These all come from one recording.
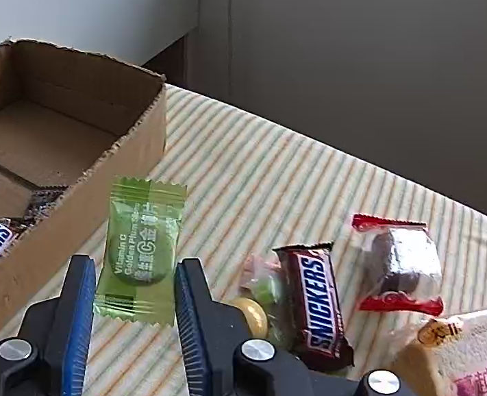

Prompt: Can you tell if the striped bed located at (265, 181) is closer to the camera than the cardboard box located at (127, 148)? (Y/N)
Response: N

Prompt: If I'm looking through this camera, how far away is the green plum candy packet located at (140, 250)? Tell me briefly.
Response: Looks like 12.3 centimeters.

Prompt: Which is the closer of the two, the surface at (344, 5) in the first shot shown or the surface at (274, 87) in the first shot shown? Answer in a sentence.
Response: The surface at (344, 5) in the first shot shown is nearer the lens.

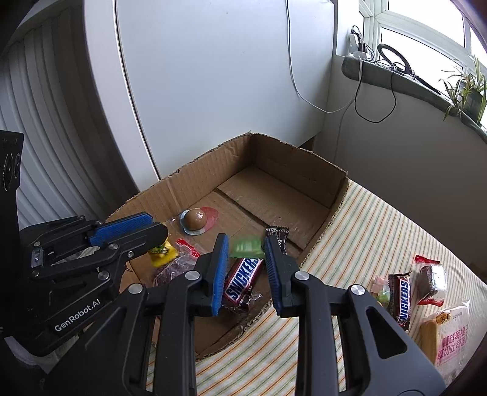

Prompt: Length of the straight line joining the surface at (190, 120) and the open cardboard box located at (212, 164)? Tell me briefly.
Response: About 8.6 centimeters.

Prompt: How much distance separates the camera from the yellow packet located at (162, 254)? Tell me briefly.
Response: Somewhere near 14.7 centimeters.

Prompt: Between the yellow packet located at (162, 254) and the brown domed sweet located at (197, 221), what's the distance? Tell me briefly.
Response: Roughly 7.4 centimeters.

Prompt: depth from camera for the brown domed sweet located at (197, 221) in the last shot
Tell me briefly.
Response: Looks like 21.6 centimeters.

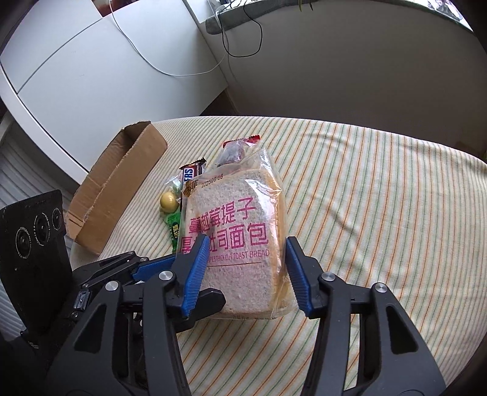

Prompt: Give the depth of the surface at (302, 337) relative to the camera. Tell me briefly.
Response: Maybe 10.9 centimeters.

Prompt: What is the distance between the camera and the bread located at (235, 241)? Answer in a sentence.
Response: The camera is 11.3 centimeters from the bread located at (235, 241).

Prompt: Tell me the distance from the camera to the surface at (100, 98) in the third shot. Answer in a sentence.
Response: The surface at (100, 98) in the third shot sits about 33.6 centimeters away.

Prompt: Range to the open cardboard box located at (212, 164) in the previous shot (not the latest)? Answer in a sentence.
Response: It's 25.2 centimeters away.

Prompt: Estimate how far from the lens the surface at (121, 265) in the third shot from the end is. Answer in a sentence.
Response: I'd say 11.9 centimeters.

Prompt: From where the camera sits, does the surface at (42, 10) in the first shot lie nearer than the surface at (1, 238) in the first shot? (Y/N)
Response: N

